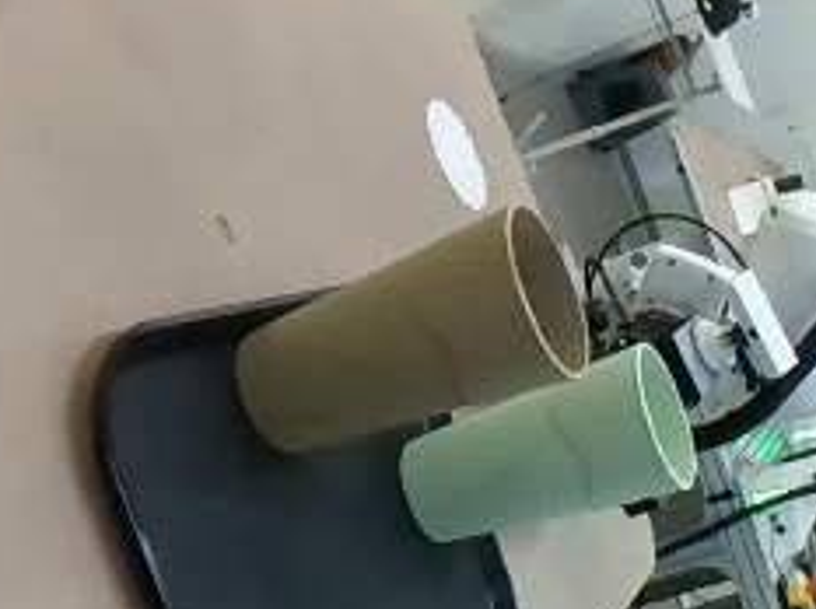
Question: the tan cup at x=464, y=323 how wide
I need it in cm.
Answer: Around 6.9 cm, I'd say.

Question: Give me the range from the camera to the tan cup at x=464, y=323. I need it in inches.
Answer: 21.7 in from the camera.

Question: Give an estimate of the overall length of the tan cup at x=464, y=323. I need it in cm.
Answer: Around 16.9 cm long.

